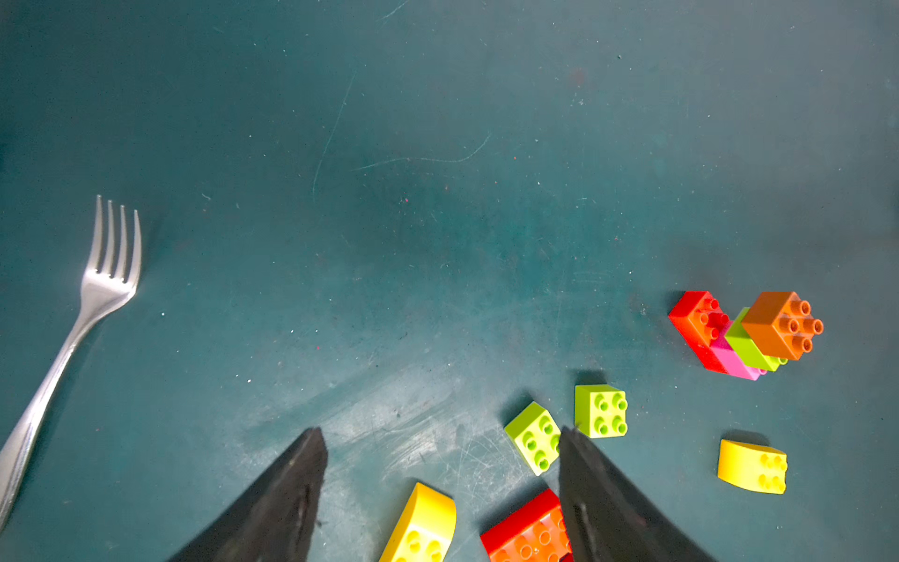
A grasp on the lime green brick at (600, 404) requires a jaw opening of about 1.5in.
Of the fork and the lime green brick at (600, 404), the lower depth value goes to the fork.
